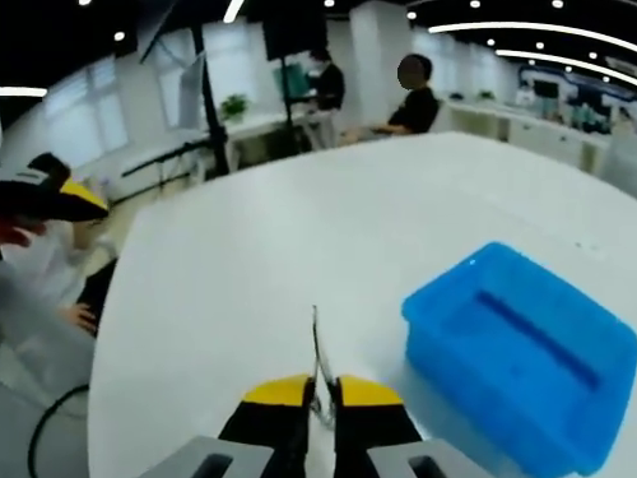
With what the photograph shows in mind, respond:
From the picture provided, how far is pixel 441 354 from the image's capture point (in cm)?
14.1

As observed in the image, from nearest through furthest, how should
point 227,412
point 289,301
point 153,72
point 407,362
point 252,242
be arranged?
point 227,412, point 407,362, point 289,301, point 252,242, point 153,72

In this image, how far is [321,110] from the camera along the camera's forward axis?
208.3 cm

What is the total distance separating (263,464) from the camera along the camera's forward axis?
0.151 feet

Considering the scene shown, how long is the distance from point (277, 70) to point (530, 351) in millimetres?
2090

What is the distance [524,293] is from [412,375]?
0.391 ft

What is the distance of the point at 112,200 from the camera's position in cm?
359.0

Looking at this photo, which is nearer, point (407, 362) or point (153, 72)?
point (407, 362)

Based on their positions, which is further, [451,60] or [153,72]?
[451,60]

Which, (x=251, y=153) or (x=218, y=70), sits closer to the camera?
(x=251, y=153)

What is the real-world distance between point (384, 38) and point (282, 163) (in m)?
3.339

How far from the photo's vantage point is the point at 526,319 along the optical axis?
0.576 feet

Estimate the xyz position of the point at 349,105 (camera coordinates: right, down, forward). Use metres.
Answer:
(0.479, -2.076, 3.799)

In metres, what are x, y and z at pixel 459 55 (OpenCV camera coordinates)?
(2.494, -3.291, 3.495)

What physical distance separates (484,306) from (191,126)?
84.8cm

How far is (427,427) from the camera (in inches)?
5.24

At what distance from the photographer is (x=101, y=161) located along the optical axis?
3.243 m

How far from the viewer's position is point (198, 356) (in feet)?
0.674

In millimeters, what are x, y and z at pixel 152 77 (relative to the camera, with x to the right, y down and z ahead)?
(-2550, -2490, 2997)

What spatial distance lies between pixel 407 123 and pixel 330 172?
4.821 feet

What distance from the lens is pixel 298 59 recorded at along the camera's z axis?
2.027m

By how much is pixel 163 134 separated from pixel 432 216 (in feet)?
14.052

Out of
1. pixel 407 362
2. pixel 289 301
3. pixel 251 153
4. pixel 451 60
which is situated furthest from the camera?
pixel 451 60
